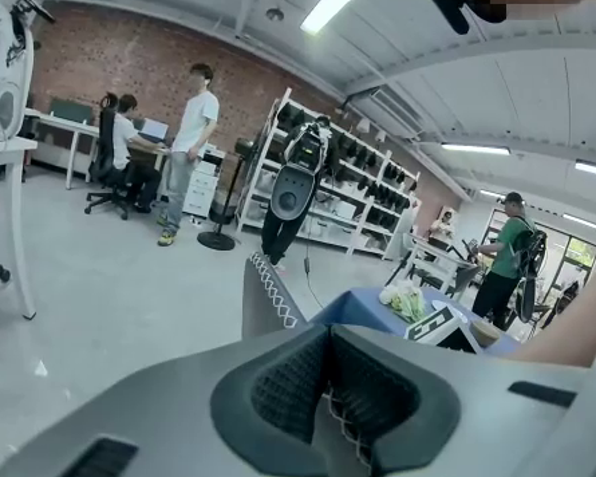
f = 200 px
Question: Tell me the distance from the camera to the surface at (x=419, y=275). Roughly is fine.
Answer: 2.2 m.

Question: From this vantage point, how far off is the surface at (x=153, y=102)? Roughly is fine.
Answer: 2.3 m.

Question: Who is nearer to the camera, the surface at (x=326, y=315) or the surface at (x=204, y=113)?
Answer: The surface at (x=326, y=315).

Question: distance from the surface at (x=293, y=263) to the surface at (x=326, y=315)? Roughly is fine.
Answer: 1.8 m.

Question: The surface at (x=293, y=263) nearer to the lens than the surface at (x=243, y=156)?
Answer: No.

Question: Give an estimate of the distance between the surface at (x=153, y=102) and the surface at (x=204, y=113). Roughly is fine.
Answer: 1.7 m.

